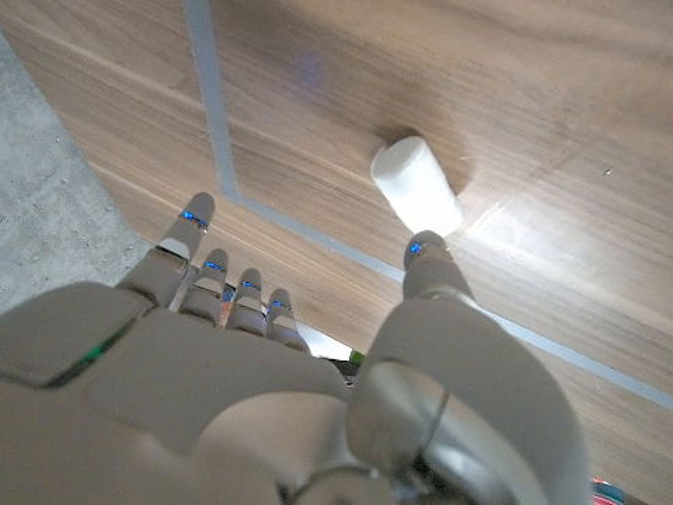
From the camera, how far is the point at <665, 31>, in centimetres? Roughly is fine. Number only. 12
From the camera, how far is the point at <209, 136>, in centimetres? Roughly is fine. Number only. 25
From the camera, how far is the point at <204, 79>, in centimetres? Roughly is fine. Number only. 21
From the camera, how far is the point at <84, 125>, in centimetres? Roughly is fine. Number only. 32
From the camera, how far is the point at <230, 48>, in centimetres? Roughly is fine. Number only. 19
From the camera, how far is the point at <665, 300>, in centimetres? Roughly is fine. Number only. 21
